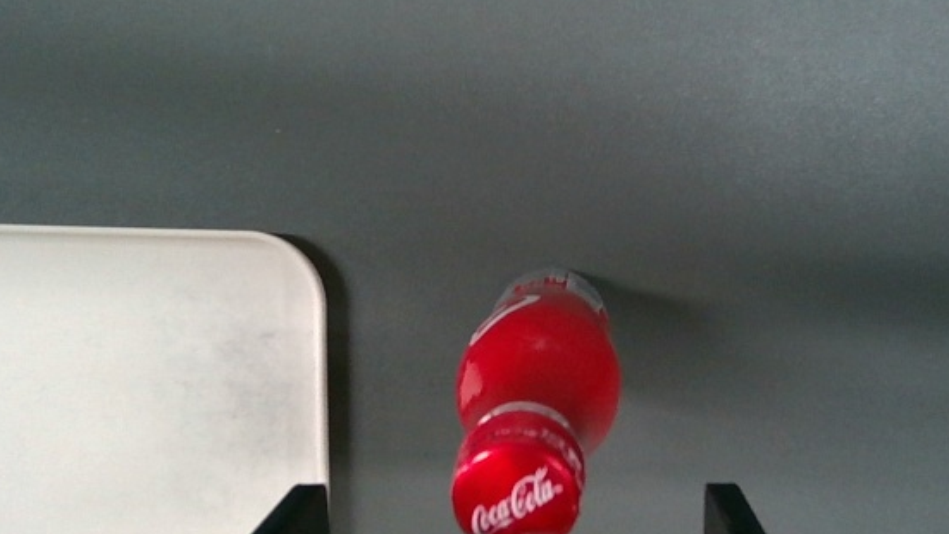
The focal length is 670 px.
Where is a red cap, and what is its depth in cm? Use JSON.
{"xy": [517, 484], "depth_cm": 13.7}
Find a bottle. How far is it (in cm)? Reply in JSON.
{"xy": [539, 364], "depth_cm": 18.0}
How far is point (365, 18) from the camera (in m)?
0.292
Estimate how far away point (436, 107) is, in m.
0.296
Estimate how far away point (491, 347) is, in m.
0.191
